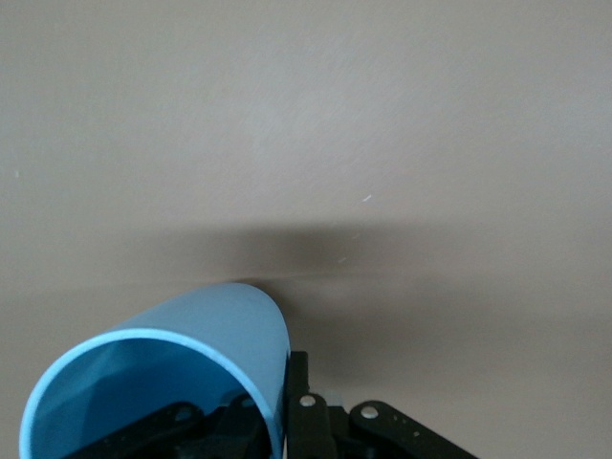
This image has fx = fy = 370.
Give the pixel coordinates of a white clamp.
I'd need a view that shows the white clamp, and this one doesn't.
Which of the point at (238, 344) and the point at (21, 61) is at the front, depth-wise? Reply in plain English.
The nearer one is the point at (238, 344).
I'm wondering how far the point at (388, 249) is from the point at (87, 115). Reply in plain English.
They're about 6.7 inches apart.
